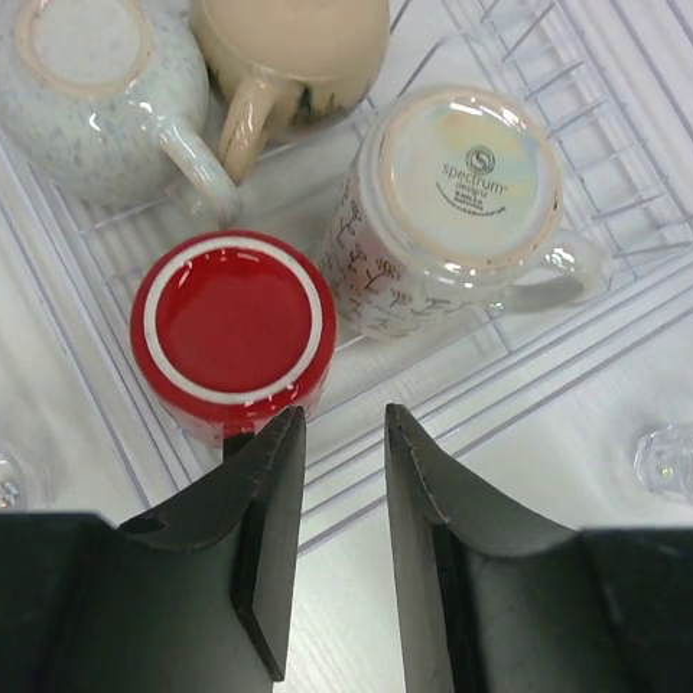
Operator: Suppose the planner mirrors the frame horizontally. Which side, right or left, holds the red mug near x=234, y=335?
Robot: right
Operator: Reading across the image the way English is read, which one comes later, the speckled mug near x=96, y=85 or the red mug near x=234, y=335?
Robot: the red mug
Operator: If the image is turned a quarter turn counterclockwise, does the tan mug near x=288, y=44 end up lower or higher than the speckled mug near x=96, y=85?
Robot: higher
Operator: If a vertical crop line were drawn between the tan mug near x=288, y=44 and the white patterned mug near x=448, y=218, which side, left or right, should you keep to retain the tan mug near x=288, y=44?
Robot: left
